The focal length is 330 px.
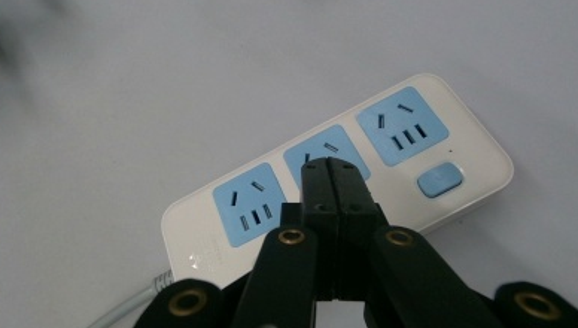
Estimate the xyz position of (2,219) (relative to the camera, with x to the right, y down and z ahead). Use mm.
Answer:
(-214, 42, 243)

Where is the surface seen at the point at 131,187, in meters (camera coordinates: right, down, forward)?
(-0.107, 0.016, 0.222)

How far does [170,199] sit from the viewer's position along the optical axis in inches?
8.29

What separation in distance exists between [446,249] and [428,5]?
0.16 metres

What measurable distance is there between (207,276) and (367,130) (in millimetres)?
105

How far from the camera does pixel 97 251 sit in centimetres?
21.1

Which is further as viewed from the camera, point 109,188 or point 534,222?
point 109,188

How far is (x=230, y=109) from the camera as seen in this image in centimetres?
22.4

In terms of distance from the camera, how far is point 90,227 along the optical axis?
0.720 feet

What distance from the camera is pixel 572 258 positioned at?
145 millimetres

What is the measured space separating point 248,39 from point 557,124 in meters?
0.20

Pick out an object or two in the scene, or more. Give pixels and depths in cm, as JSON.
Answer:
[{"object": "strip", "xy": [391, 184], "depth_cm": 14.9}]

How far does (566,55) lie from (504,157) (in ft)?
0.30

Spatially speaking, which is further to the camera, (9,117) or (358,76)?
(9,117)

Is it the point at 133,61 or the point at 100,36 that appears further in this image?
the point at 100,36

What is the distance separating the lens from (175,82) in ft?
0.81

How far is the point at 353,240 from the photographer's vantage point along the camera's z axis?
0.07 meters

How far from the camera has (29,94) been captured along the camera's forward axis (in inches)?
11.37
